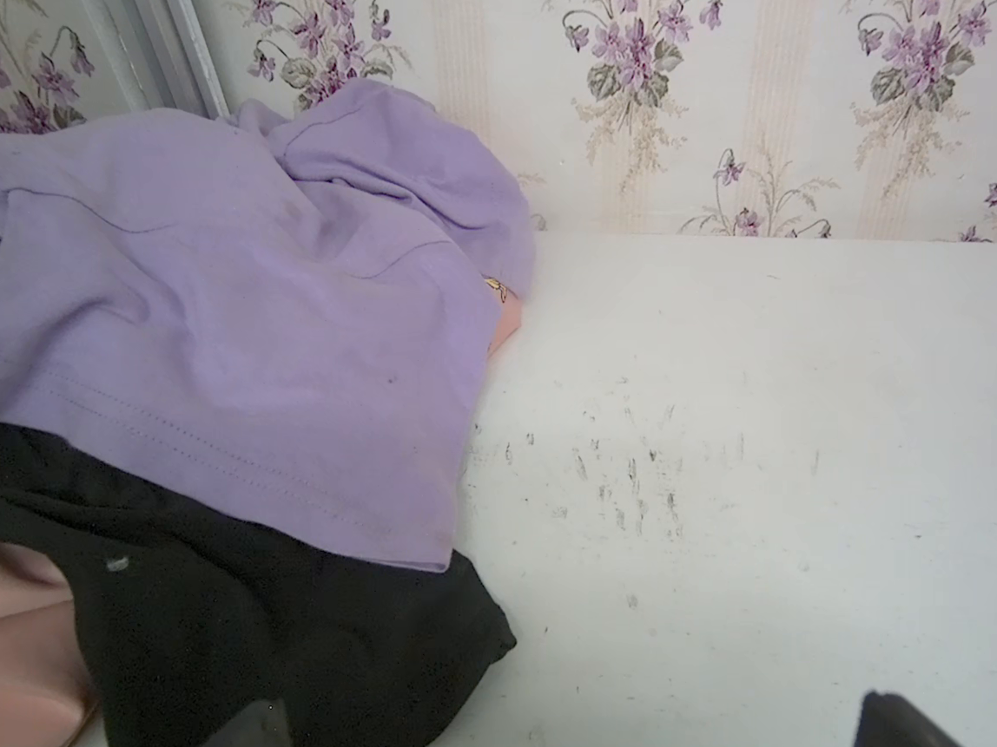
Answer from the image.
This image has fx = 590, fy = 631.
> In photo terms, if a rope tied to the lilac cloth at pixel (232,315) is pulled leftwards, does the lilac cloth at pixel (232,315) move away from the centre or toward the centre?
away from the centre
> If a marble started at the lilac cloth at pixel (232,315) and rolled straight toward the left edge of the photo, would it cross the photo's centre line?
no
